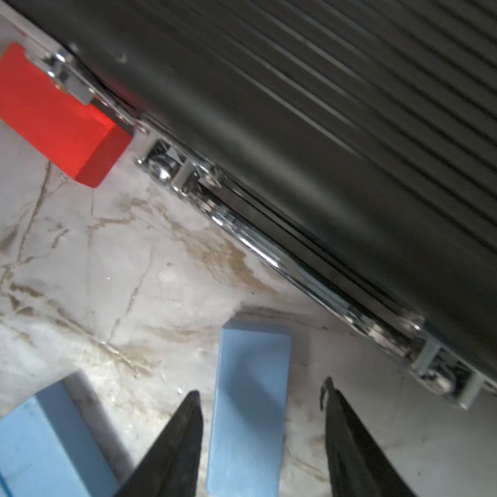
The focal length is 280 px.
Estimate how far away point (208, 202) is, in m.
0.12
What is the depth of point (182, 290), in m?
0.13
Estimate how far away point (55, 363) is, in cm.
12.9
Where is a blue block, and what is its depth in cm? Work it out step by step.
Location: (244, 466)
Endpoints: (213, 408), (284, 414)
Span in pixels = √((284 - 213)² + (414 - 408)²) = 71 px
Actual span ≈ 2.8 cm
Depth = focal length · actual span / span in pixels = 280 · 2.8 / 71 = 11.0 cm
